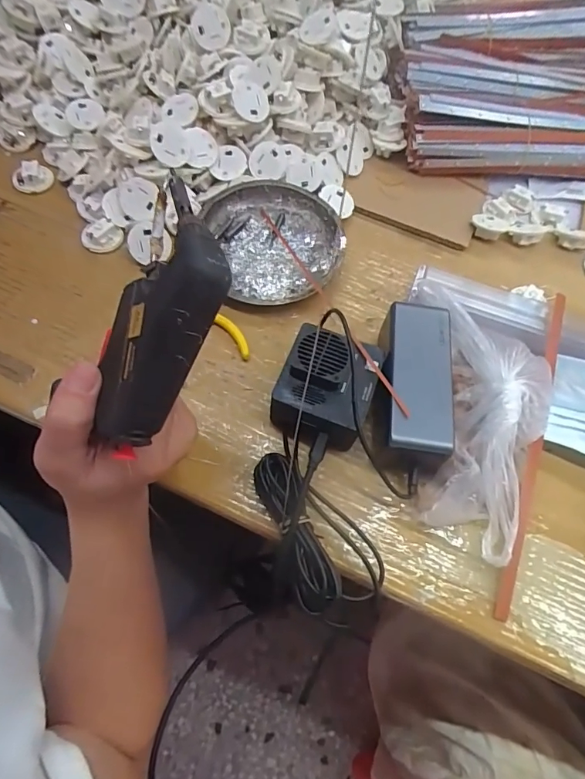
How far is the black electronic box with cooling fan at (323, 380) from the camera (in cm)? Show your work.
Edges: (338, 333), (291, 438)
Real span: about 9.2 cm
Apparent span = sqrt((338 - 291)^2 + (438 - 333)^2) = 115 px
Focal length: about 440 px
Depth = focal length * real span / apparent span = 440 * 9.2 / 115 = 35.2 cm
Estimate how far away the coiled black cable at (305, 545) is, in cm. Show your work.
Edges: (264, 455), (358, 602)
Real span: about 12.7 cm
Apparent span = sqrt((358 - 264)^2 + (602 - 455)^2) = 174 px
Depth = focal length * real span / apparent span = 440 * 12.7 / 174 = 32.1 cm
